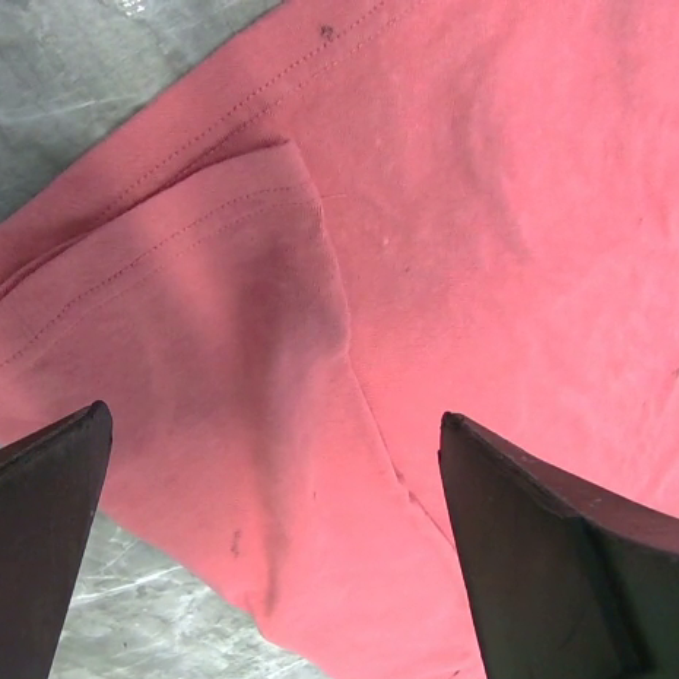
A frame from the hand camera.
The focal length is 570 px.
- the red cloth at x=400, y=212 offset from gripper (L/R) (cm): right 4.2
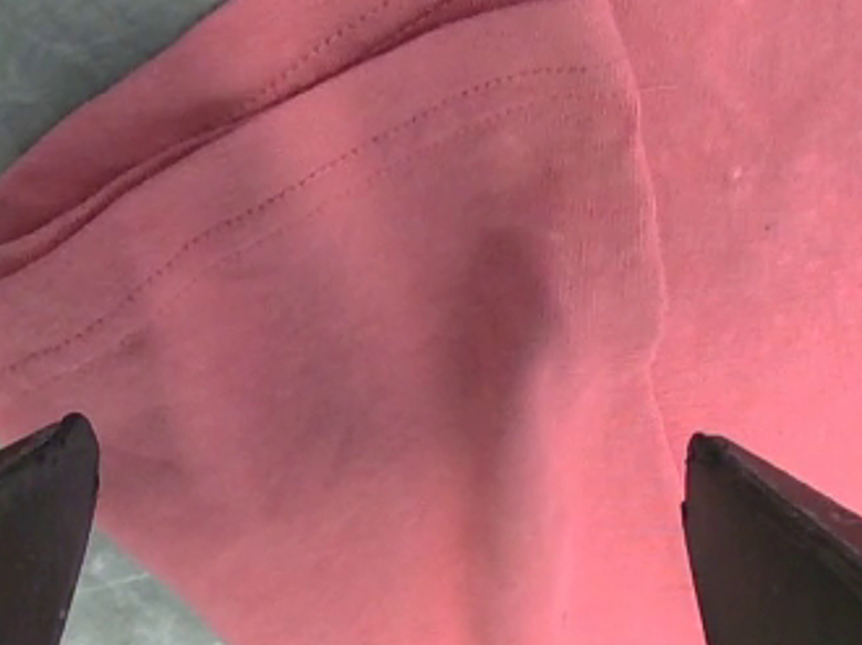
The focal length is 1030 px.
- the red cloth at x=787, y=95 offset from gripper (L/R) (cm): right 7.5
